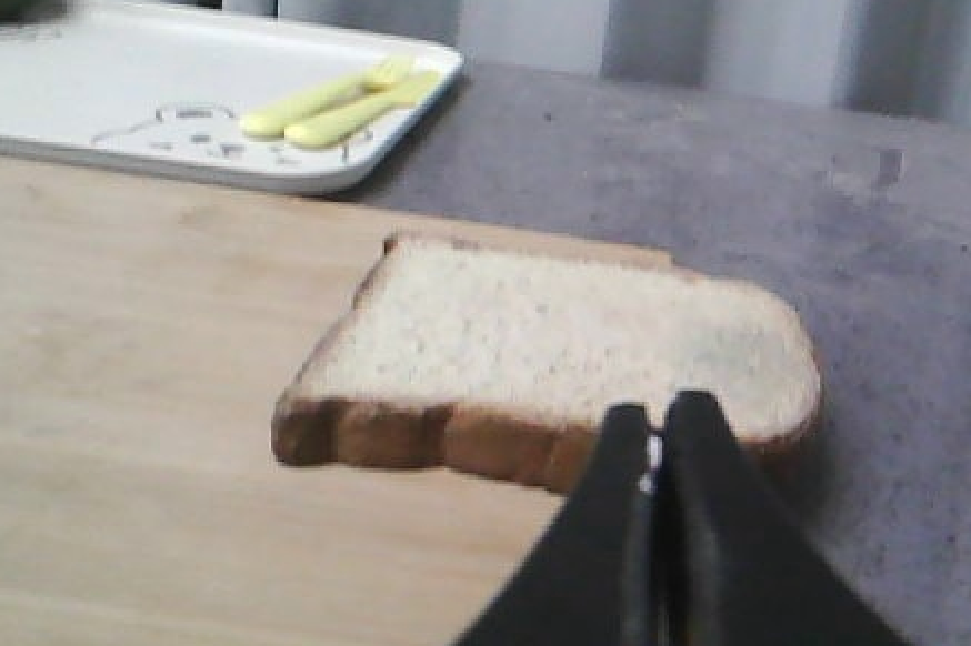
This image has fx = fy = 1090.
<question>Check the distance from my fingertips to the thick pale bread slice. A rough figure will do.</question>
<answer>0.19 metres</answer>
